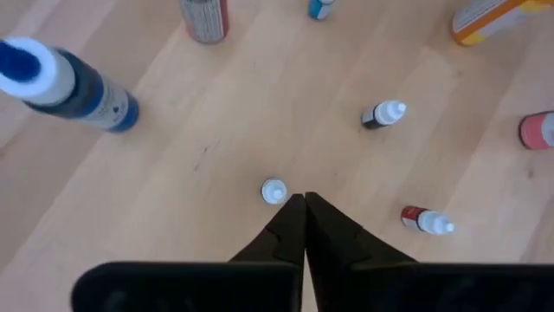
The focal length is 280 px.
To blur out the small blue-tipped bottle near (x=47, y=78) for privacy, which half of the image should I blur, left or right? left
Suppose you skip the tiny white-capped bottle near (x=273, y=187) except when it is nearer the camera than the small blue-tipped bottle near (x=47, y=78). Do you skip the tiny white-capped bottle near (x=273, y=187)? yes
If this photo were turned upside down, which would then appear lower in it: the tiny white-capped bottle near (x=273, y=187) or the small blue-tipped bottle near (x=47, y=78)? the small blue-tipped bottle
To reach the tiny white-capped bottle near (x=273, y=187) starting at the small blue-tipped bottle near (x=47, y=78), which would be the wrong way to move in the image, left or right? left
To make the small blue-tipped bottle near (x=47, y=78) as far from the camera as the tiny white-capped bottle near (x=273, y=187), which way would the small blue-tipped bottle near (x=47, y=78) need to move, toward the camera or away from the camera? away from the camera
